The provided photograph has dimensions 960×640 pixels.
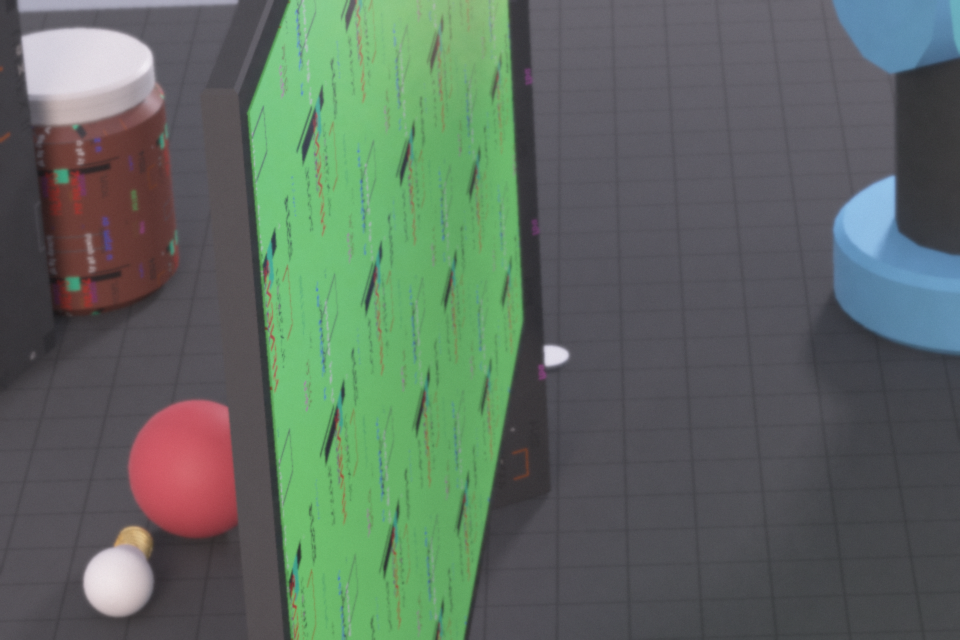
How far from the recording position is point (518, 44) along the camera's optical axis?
4.536 feet

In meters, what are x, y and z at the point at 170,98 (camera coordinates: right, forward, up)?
(-0.152, 1.840, 0.109)

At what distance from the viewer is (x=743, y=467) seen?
4.861 feet

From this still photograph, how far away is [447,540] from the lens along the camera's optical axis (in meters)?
1.150

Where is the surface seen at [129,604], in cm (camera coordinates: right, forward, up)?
(-13.0, 139.1, -10.6)

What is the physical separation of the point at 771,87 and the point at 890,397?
32.3 cm

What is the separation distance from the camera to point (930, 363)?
1.553m

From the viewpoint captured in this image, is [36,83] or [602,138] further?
[602,138]

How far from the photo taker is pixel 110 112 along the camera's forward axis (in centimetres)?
159.2

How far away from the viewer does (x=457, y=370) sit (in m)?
1.178

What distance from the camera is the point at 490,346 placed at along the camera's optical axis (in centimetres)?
127.8

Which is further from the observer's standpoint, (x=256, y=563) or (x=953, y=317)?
(x=953, y=317)

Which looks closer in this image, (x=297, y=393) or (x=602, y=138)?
(x=297, y=393)

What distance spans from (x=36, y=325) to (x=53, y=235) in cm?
4.4

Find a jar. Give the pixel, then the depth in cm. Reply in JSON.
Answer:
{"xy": [100, 169], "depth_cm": 159.6}

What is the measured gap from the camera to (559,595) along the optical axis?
1.401 meters

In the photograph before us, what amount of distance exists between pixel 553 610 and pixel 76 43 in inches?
15.29

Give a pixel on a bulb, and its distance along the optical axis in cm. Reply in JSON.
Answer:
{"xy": [121, 575], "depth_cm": 138.8}

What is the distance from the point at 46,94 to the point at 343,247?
0.677 meters
